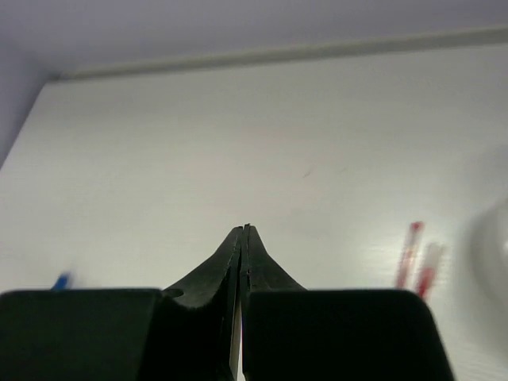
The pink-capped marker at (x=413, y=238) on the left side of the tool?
No
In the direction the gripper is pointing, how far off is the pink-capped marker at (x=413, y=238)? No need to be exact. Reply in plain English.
Ignoring sideways offset, the pink-capped marker at (x=413, y=238) is ahead of the fingertips along the gripper's pointing direction by 10 cm.
